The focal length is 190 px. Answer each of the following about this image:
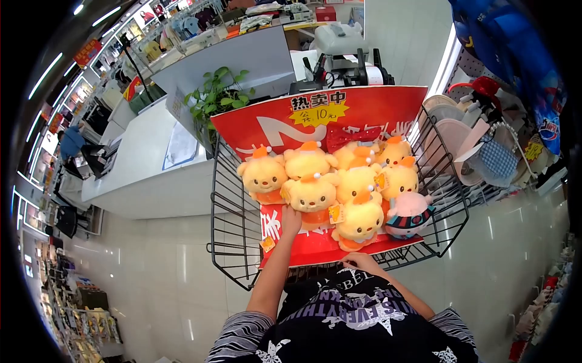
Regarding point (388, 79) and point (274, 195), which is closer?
point (388, 79)

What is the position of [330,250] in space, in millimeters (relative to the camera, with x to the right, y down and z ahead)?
(117, 212, 629)

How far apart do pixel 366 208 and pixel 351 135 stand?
0.217 meters

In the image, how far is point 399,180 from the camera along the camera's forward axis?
1.672 feet

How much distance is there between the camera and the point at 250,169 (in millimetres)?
561

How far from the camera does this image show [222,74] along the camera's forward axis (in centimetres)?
49.0

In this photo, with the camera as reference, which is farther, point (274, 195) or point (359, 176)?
point (274, 195)

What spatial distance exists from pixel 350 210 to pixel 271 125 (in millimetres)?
308

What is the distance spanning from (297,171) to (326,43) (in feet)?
2.000

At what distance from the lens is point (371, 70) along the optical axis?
1.433 ft

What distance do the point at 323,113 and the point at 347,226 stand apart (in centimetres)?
30.2

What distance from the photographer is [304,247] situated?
0.641 meters

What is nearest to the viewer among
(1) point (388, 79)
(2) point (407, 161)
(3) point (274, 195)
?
(1) point (388, 79)

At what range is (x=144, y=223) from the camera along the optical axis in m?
1.566

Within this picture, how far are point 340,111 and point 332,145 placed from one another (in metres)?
0.115

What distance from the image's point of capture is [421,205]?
450 mm

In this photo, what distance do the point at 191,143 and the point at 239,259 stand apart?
1.207 m

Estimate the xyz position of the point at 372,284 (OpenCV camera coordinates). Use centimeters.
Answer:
(13.6, 17.1, 28.8)

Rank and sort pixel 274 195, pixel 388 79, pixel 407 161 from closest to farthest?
pixel 388 79, pixel 407 161, pixel 274 195

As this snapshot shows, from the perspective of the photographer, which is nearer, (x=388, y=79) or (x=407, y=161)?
(x=388, y=79)

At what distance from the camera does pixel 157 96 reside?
1691 millimetres

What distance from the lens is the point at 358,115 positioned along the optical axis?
0.608 m

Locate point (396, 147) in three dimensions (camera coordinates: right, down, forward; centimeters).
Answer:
(32.7, -14.4, 54.4)
